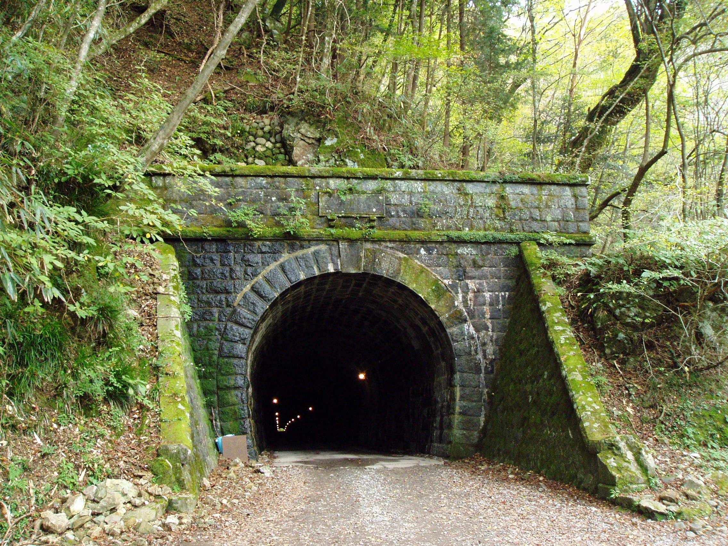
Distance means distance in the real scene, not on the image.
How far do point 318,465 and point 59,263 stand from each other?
18.5 feet

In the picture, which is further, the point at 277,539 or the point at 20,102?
the point at 20,102

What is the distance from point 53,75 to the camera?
5031 mm

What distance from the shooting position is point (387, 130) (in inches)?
436

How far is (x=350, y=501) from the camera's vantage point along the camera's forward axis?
532 centimetres

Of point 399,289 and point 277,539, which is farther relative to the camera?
point 399,289

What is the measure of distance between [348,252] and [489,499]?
4.03m

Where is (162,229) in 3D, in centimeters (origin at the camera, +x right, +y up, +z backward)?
(-228, 49, -561)

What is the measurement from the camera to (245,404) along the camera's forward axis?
7289 mm

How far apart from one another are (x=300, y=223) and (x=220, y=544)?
4.76 m

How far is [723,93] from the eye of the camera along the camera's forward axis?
10969 millimetres

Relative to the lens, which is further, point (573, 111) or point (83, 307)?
point (573, 111)

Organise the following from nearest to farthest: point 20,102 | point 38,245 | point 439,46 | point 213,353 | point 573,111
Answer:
1. point 38,245
2. point 20,102
3. point 213,353
4. point 439,46
5. point 573,111

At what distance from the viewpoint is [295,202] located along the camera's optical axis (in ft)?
25.3

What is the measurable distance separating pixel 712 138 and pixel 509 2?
19.4 ft

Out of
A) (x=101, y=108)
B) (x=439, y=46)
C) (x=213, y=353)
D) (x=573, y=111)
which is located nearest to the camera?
(x=101, y=108)

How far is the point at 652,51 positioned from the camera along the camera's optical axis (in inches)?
439

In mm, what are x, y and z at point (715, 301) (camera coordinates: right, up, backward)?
(4826, -399, -6828)

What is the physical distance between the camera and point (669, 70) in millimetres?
11703

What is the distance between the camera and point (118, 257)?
6277 mm

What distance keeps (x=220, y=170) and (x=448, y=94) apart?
7.31 meters

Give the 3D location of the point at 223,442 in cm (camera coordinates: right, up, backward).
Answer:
(-194, -234, -686)

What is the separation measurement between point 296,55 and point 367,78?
1.80m
